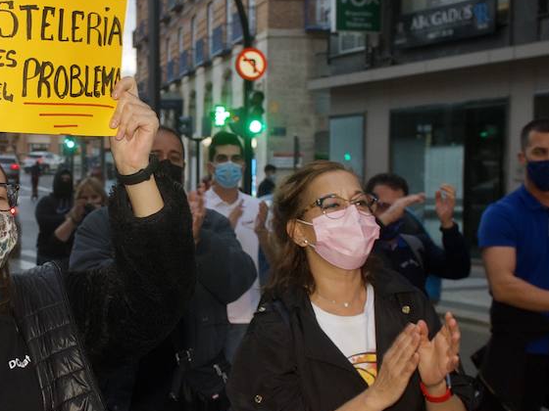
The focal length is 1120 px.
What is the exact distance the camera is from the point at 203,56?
4203 centimetres

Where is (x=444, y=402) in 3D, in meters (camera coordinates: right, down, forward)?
(0.44, 0.51, 2.93)

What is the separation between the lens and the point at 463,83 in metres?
22.3

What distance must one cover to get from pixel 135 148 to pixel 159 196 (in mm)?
131

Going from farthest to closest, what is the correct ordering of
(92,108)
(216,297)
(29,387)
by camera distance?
(216,297) → (92,108) → (29,387)

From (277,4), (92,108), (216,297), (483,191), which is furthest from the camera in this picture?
(277,4)

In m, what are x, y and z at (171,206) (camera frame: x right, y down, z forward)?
(-0.24, 0.00, 2.58)

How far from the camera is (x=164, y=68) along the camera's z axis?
5287cm

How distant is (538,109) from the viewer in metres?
20.5

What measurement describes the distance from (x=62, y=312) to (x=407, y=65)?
21.0m

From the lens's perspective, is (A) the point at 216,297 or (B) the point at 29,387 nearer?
(B) the point at 29,387

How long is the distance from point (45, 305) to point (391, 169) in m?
22.1

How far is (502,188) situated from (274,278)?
18679mm

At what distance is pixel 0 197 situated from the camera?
2575 mm

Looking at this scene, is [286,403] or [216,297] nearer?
[286,403]

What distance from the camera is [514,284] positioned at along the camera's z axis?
4.84 metres

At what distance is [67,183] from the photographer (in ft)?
51.4

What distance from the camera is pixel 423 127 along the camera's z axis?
23591mm

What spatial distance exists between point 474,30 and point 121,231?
19.9 metres

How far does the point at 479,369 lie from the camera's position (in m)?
4.94

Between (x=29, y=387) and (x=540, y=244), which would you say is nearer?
(x=29, y=387)

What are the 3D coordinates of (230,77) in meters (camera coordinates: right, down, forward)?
(-1.44, -4.17, 36.72)

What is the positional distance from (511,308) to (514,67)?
54.1ft
